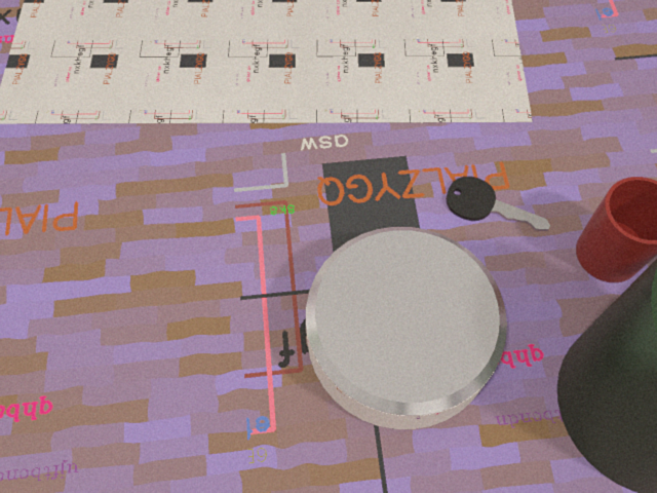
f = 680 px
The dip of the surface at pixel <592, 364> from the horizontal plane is 90°.
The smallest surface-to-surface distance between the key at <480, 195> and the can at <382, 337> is 1.2 inches.
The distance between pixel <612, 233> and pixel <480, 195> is 2.8 inches.
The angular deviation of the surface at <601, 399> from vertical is 0°.
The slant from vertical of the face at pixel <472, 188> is 90°.
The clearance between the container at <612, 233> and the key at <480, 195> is 0.6 inches.
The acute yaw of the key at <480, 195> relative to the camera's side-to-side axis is 16°.
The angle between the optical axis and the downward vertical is 27°.
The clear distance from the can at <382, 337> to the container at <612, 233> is 2.1 inches.
